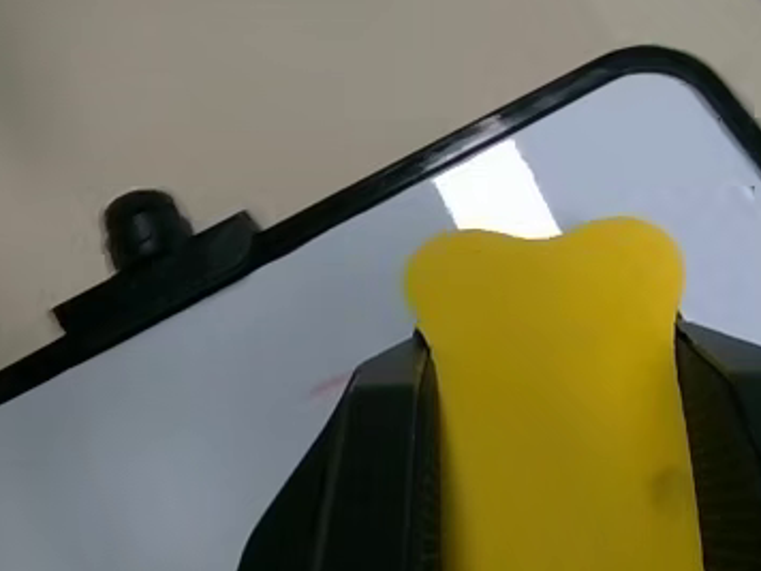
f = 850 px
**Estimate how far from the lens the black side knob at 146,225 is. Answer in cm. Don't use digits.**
Thirteen centimetres

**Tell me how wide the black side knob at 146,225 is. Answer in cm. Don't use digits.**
One centimetre

